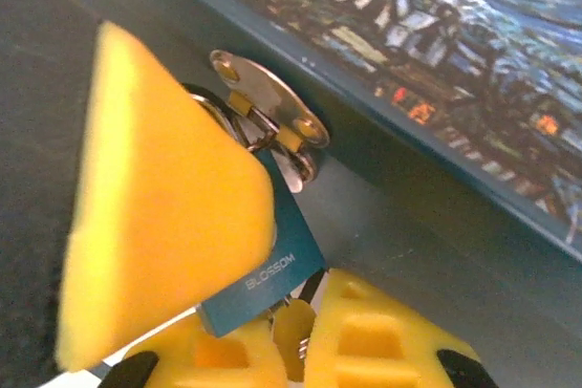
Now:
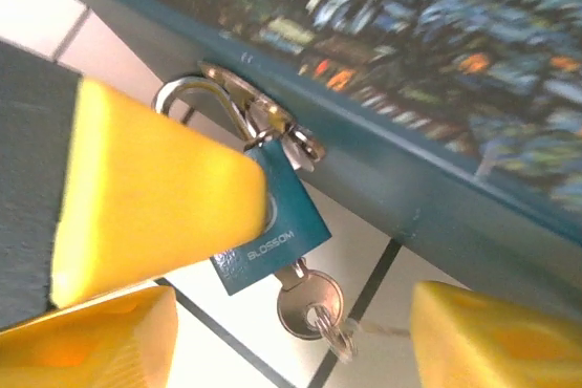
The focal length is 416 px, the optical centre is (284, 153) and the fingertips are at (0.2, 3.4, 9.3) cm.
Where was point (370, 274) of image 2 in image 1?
[314, 291]
